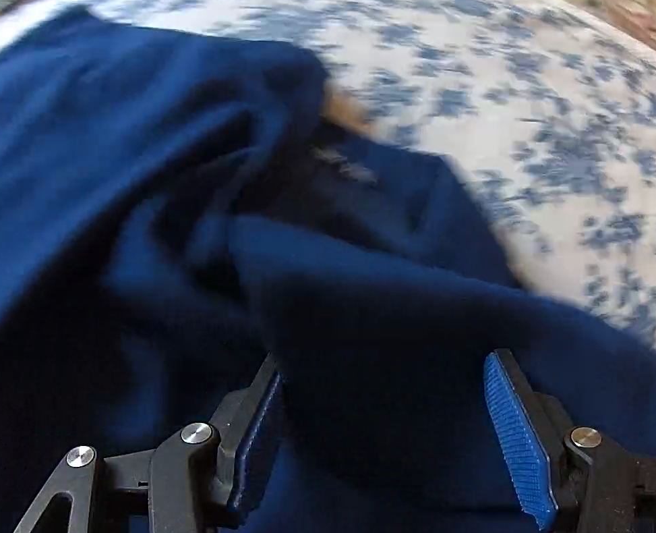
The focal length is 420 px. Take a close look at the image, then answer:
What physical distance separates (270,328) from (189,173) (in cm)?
7.7

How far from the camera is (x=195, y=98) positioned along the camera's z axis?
0.177 metres

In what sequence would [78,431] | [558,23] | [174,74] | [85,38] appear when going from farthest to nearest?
[558,23] → [85,38] → [174,74] → [78,431]

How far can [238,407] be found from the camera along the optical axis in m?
0.089

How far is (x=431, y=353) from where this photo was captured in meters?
0.117

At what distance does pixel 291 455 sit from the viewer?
0.386 ft

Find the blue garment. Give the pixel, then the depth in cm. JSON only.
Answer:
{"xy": [63, 204], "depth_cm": 14.6}

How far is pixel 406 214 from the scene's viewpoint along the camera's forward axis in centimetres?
17.9

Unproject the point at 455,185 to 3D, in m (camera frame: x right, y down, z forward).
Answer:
(0.057, -0.037, 0.179)

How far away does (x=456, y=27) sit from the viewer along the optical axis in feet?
0.976

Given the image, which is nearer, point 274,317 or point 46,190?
point 274,317

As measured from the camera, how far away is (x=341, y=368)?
0.382 feet

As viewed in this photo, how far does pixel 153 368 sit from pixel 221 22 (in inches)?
9.77

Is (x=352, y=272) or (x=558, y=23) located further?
(x=558, y=23)

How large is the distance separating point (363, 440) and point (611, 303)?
0.162 m

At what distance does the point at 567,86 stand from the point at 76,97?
0.357m

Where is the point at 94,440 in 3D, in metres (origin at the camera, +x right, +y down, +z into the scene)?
(-0.079, 0.056, 0.112)

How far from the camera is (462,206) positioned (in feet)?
0.568
